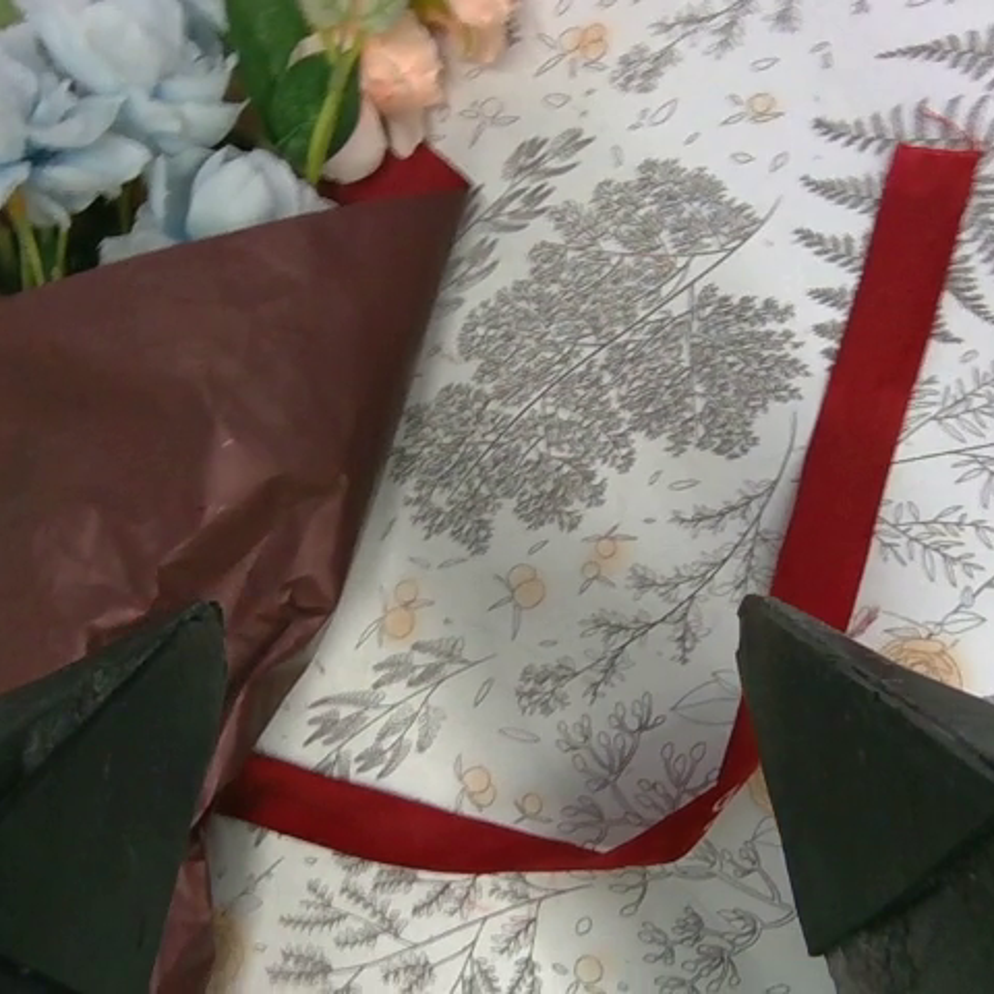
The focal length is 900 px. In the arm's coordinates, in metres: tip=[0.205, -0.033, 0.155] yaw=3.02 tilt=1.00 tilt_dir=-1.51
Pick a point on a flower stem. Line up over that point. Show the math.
Flower stem: pixel (351, 52)
Where the gripper would land: (606, 607)
Error right in the image ~ -0.076 m
Error up in the image ~ 0.181 m
Image right, in the arm's axes = (cos(yaw), sin(yaw)) = (cos(3.02), sin(3.02)) = (-0.993, 0.121)
Image up, in the arm's axes = (-sin(yaw), cos(yaw)) = (-0.121, -0.993)
Move = error right * image right + error up * image up = -0.076 * (-0.993, 0.121) + 0.181 * (-0.121, -0.993) = (0.054, -0.189) m
Target = tip + move = (0.205, -0.033) + (0.054, -0.189) = (0.259, -0.222) m
Distance to move = sqrt(0.054**2 + (-0.189)**2) = 0.197 m
Lined up before the move (within 0.02 m)? 0.197 >= 0.02, so no
